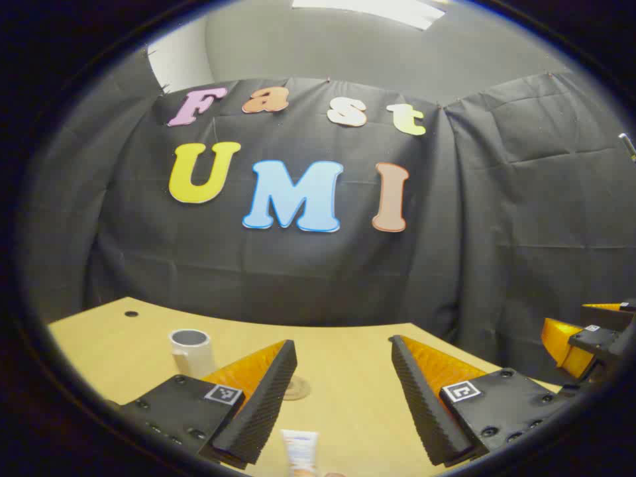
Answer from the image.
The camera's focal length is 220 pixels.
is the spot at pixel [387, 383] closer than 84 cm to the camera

yes

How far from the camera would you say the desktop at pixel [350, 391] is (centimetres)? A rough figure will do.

35 cm

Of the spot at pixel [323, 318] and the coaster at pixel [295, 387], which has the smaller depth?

the coaster at pixel [295, 387]

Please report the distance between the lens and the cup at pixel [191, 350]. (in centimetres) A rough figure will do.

33 cm

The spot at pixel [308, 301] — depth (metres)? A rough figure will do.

0.86 m

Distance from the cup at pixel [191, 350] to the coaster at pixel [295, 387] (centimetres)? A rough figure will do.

24 cm

